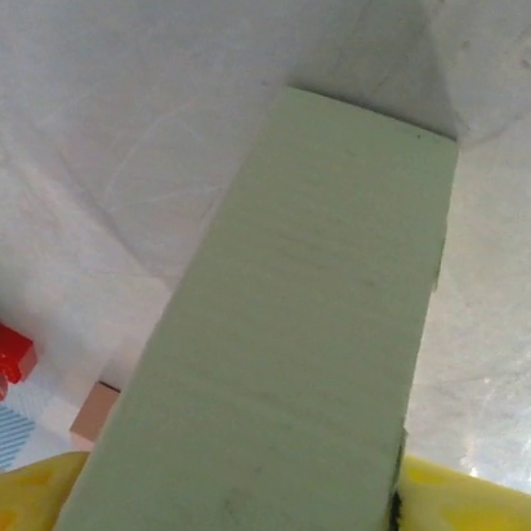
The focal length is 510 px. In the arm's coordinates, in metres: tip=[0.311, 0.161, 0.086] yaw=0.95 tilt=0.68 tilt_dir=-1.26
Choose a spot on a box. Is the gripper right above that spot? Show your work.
Box: pixel (302, 337)
Where the gripper would land: (351, 197)
Gap right in the image ≈ 0.004 m
Gap up in the image ≈ 0.024 m, after correcting for the viewing angle (in raw pixels, the point is below the landing spot)
Image right, in the arm's axes = (cos(yaw), sin(yaw)) = (cos(0.95), sin(0.95)) = (0.582, 0.813)
Image up, in the arm's axes = (-sin(yaw), cos(yaw)) = (-0.813, 0.582)
Move = gap right × image right + gap up × image up = 0.004 × (0.582, 0.813) + 0.024 × (-0.813, 0.582) = (-0.017, 0.017) m
New position = tip + move = (0.311, 0.161) + (-0.017, 0.017) = (0.294, 0.178) m
Length of the move = √((-0.017)² + 0.017²) = 0.024 m
Lined up (within 0.02 m)? 0.024 ≥ 0.02, so no
